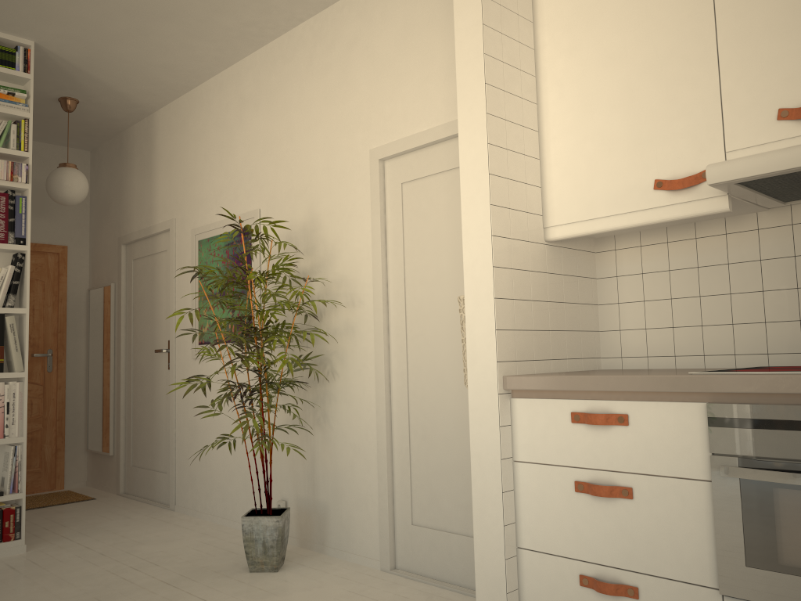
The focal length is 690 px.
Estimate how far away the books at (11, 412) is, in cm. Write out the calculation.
Opposite edges: (11, 381), (10, 437)
Real span ≈ 31.1 cm
Span in pixels = sqrt((11 - 10)^2 + (437 - 381)^2) = 56 px
Distance = focal length * real span / span in pixels = 690 * 31.1 / 56 = 383.2 cm
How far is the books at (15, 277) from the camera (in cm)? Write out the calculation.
Opposite edges: (20, 253), (8, 307)
Real span ≈ 31.8 cm
Span in pixels = sqrt((20 - 8)^2 + (307 - 253)^2) = 55 px
Distance = focal length * real span / span in pixels = 690 * 31.8 / 55 = 398.9 cm
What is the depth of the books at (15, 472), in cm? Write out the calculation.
Opposite edges: (16, 446), (15, 492)
Real span ≈ 26.2 cm
Span in pixels = sqrt((16 - 15)^2 + (492 - 446)^2) = 46 px
Distance = focal length * real span / span in pixels = 690 * 26.2 / 46 = 393.0 cm
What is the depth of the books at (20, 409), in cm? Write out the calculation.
Opposite edges: (20, 381), (19, 437)
Real span ≈ 31.4 cm
Span in pixels = sqrt((20 - 19)^2 + (437 - 381)^2) = 56 px
Distance = focal length * real span / span in pixels = 690 * 31.4 / 56 = 386.9 cm
